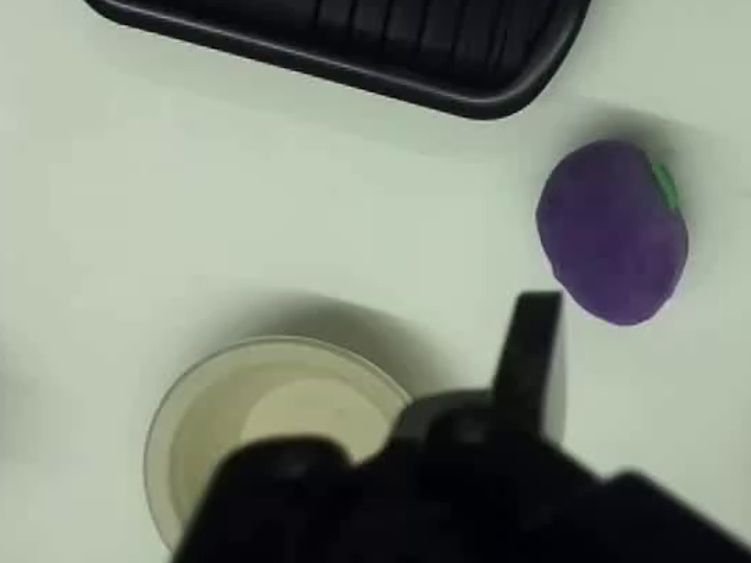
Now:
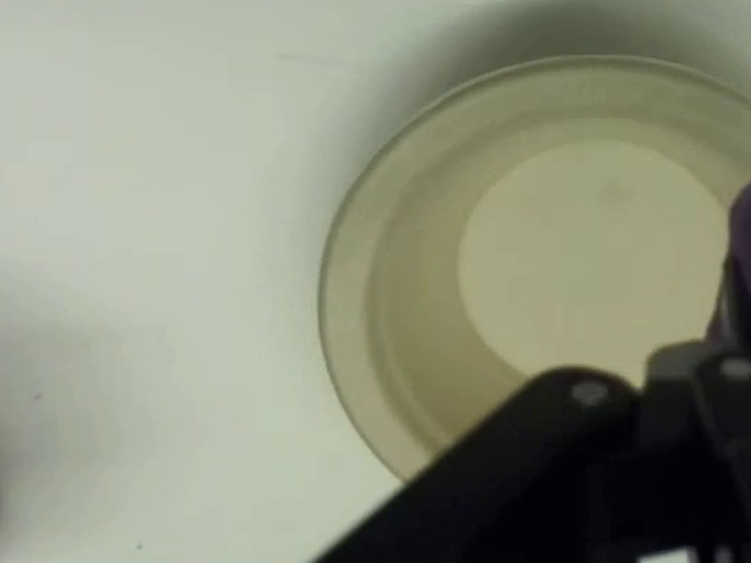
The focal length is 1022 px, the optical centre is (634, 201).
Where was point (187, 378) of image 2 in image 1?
[72, 423]
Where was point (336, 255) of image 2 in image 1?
[174, 388]
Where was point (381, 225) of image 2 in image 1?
[202, 380]
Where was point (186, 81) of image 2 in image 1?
[139, 268]
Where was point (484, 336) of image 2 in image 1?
hidden
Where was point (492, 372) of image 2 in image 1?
hidden
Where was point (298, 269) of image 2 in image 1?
[158, 385]
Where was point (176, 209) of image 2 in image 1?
[106, 330]
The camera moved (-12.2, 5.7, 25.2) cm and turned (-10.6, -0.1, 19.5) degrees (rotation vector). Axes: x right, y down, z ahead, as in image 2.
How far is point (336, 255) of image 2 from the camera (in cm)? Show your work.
In image 1: (174, 388)
Lens distortion: small
Without the rotation = (174, 388) rotated by (10.6, 0.1, -19.5) degrees = (244, 338)
Parallax in x = 244 - 336 = -92 px
Pixels from centre = 244 - 634 = -390 px
Depth = (focal length × move right - pixels from centre × move ahead) / parallax = (1022 × (-12.2) - (-390) × 25.2) / (-92) = (-12468.4 - (-9828)) / (-92) = -2640.4 / (-92) = 28.7 cm
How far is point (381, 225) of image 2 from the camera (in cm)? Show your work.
In image 1: (202, 380)
Lens distortion: small
Without the rotation = (202, 380) rotated by (10.6, 0.1, -19.5) degrees = (267, 322)
Parallax in x = 267 - 381 = -114 px
Pixels from centre = 267 - 634 = -367 px
Depth = (focal length × move right - pixels from centre × move ahead) / parallax = (1022 × (-12.2) - (-367) × 25.2) / (-114) = (-12468.4 - (-9248.4)) / (-114) = -3220 / (-114) = 28.2 cm
